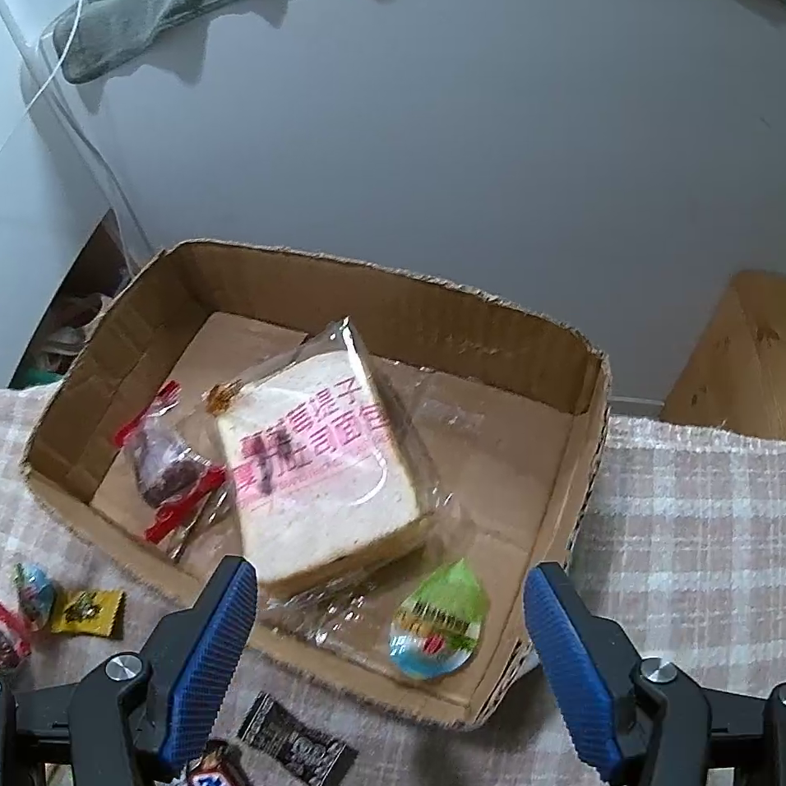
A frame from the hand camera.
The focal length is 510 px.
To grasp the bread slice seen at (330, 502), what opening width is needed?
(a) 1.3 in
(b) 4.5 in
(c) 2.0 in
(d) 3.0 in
d
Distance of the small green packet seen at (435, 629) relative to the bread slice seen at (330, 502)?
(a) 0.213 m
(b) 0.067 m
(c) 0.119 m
b
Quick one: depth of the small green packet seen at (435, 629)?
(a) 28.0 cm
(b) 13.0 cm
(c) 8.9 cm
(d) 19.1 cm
d
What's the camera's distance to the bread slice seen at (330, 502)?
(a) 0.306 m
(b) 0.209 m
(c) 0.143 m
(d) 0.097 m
b
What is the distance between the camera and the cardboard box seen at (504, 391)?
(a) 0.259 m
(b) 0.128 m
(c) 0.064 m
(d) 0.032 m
a
